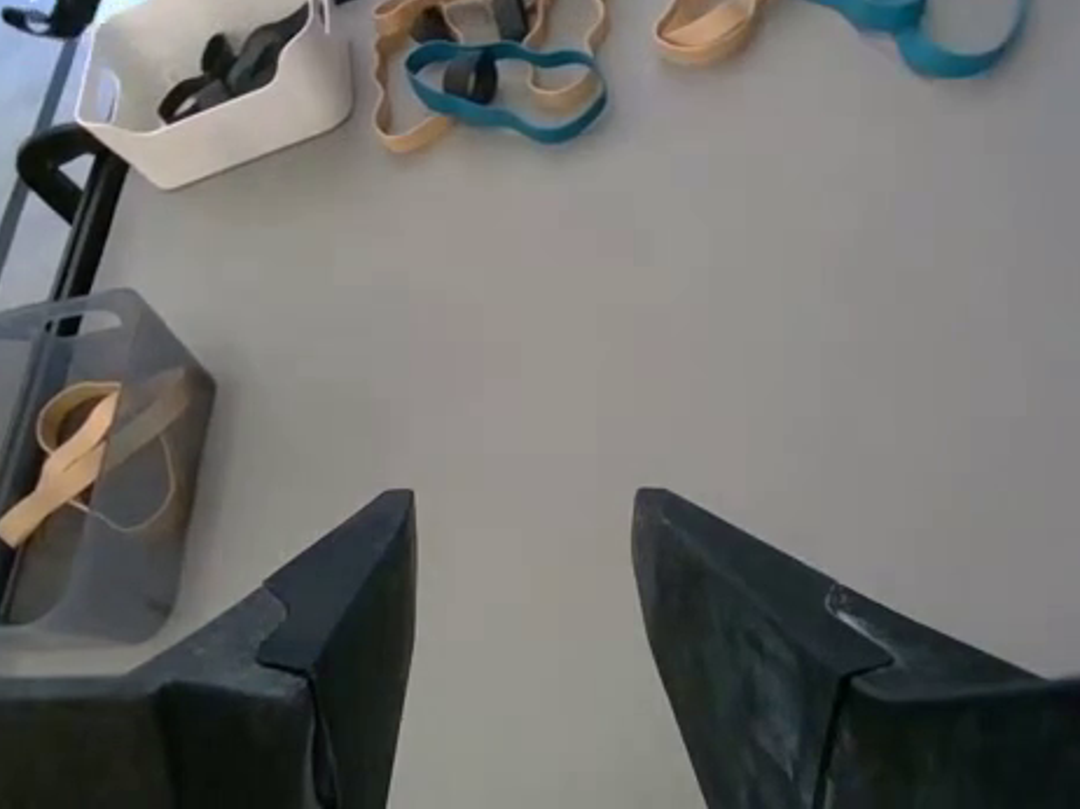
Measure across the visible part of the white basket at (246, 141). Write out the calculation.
Real size ≈ 20.3 cm
Edges: (81, 121), (330, 26)
Apparent size = √((330 - 81)² + (121 - 26)²) = 267 px
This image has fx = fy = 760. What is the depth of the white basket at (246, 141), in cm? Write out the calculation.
Depth = focal length · real size / apparent size = 760 · 20.3 / 267 = 57.8 cm
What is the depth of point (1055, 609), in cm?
29.1
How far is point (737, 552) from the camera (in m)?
0.082
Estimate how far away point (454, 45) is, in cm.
52.9
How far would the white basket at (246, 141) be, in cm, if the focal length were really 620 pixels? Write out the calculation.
Depth = focal length · real size / apparent size = 620 · 20.3 / 267 = 47.1 cm
